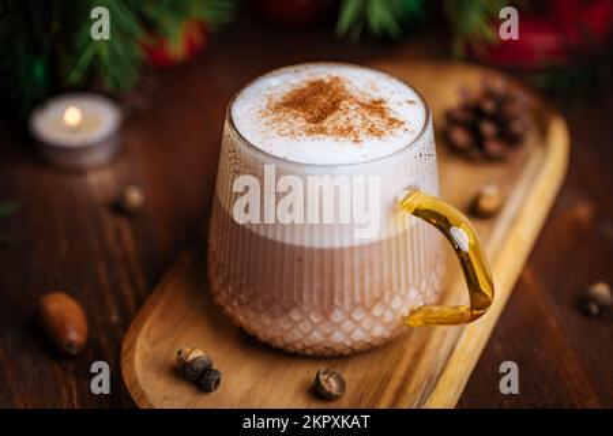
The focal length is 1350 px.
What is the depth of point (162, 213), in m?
0.634
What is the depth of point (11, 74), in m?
0.636
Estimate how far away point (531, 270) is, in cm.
60.6
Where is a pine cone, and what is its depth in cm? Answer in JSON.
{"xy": [488, 123], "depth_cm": 64.8}
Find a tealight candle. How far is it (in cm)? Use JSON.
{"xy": [76, 130], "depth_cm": 65.3}
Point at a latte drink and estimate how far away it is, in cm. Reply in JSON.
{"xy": [307, 237], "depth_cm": 51.1}
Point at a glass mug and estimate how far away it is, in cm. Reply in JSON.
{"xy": [333, 258], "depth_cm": 51.5}
